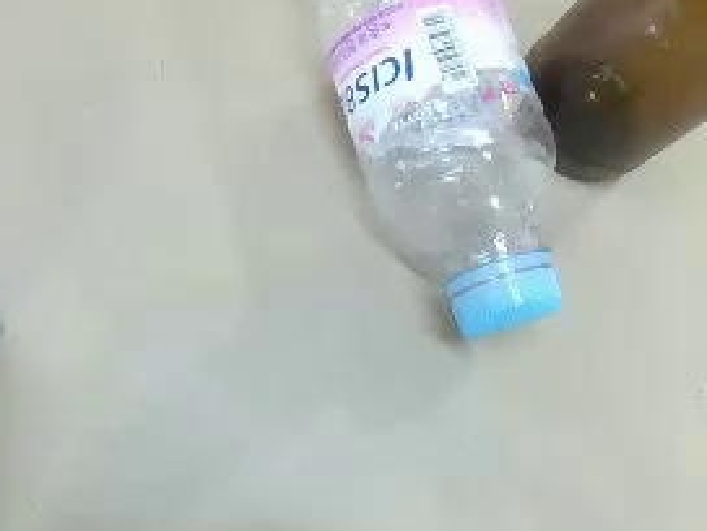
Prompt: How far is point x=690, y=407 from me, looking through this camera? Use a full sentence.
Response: From the viewpoint of this photo, point x=690, y=407 is 31.3 cm away.

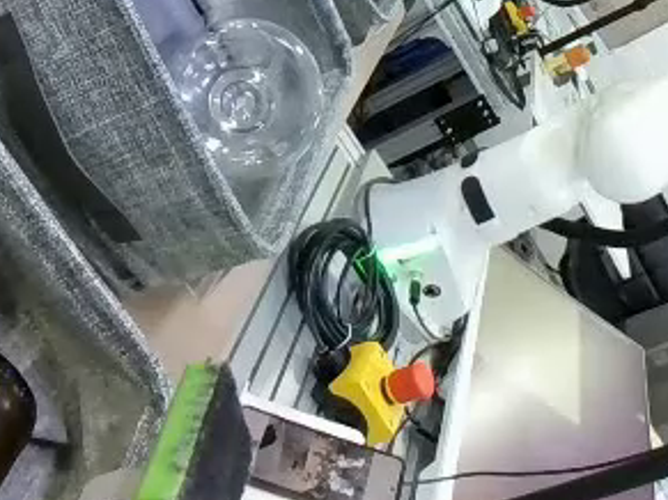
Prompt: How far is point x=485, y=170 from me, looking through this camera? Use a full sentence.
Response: From the viewpoint of this photo, point x=485, y=170 is 94.8 cm away.

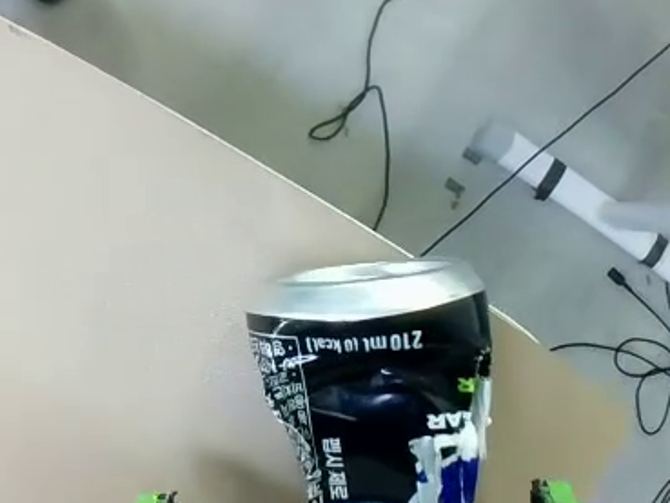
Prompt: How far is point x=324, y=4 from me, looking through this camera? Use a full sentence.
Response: From the viewpoint of this photo, point x=324, y=4 is 104.1 cm away.

